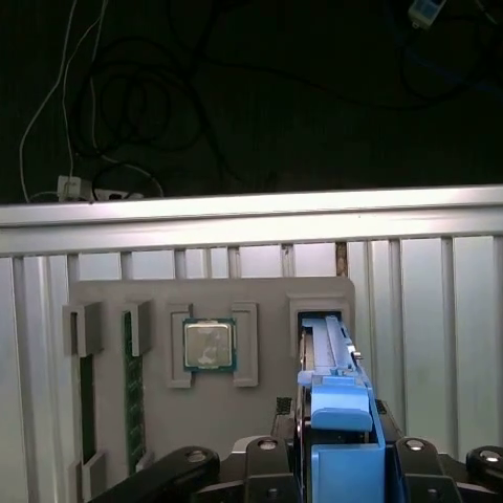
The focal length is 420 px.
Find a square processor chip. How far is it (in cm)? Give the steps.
Position in the image: (208, 344)
Opposite edges: (182, 344), (234, 344)
Size in pixels = 234 - 182 = 52 px
Physical size: about 3.6 cm
Depth = focal length * physical size / size in pixels = 420 * 3.6 / 52 = 29.1 cm
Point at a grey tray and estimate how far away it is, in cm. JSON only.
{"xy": [259, 299], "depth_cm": 29.8}
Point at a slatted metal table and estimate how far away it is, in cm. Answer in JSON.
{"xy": [499, 315], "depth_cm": 31.2}
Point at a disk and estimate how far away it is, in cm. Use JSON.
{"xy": [330, 357], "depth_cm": 17.5}
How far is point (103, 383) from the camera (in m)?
0.296
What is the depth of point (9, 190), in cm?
112.2
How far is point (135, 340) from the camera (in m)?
0.276
